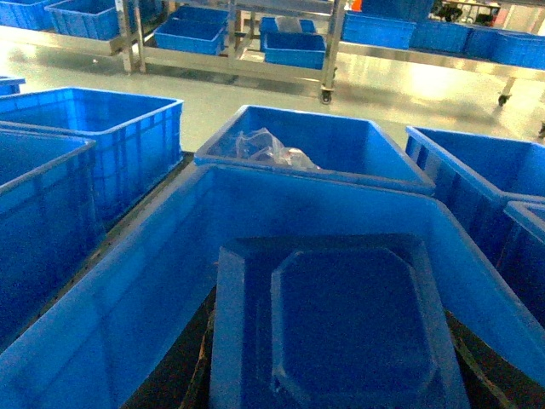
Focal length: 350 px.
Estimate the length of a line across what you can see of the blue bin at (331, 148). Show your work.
Physical size ≈ 34.2 cm
Edges: (215, 133), (408, 159)
Size in the image = √((408 - 215)² + (159 - 133)²) = 195 px
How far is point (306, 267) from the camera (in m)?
0.066
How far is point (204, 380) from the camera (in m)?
0.061
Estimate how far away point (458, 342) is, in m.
0.068
